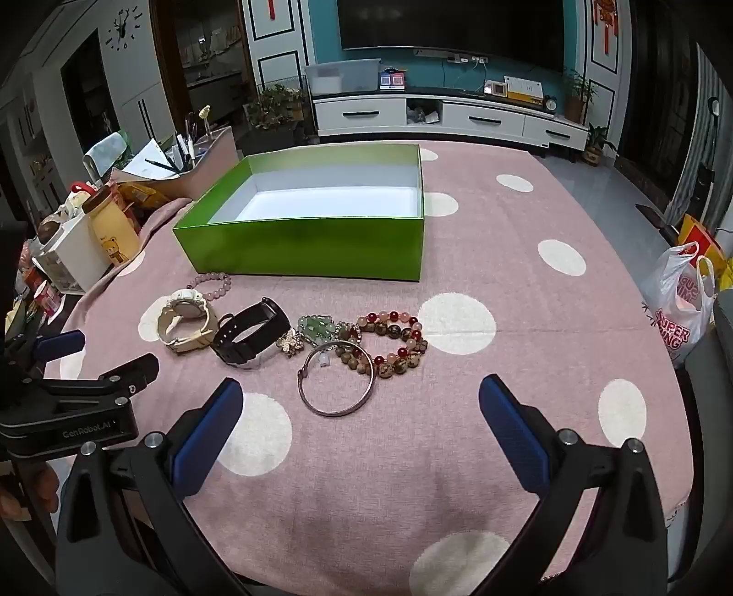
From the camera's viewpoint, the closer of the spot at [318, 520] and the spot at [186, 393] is the spot at [318, 520].
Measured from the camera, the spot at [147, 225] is 41.3cm away.
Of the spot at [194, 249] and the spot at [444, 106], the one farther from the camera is the spot at [444, 106].
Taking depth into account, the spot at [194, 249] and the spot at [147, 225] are 26.6cm apart.
